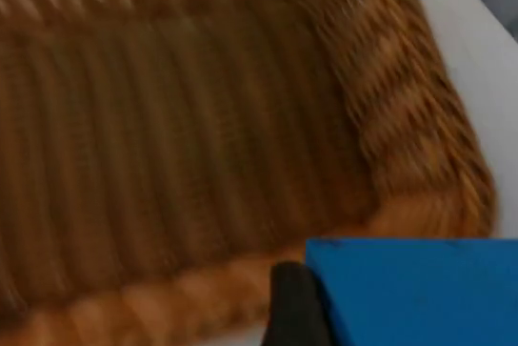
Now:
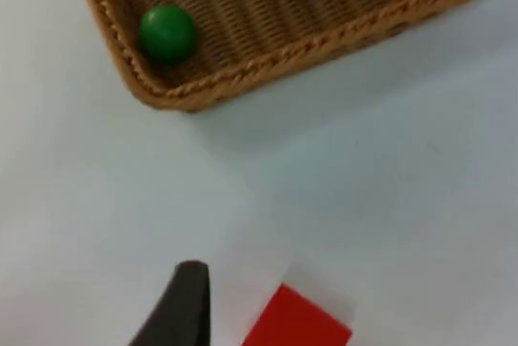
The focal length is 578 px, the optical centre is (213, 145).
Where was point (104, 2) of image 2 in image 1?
out of view
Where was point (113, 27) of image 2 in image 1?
out of view
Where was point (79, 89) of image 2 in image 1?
out of view
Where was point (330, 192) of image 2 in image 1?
out of view
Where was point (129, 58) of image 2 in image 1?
out of view
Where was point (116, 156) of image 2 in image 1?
out of view
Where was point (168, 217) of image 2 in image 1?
out of view
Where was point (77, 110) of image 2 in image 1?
out of view
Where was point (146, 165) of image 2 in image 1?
out of view
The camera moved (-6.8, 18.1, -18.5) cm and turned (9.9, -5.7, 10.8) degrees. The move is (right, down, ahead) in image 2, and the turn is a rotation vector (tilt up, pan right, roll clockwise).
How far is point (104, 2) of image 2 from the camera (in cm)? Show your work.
Match in image 1: out of view, so can't triangulate
Depth ≈ 41.3 cm
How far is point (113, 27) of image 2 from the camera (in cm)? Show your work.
Match in image 1: out of view, so can't triangulate
Depth ≈ 40.5 cm
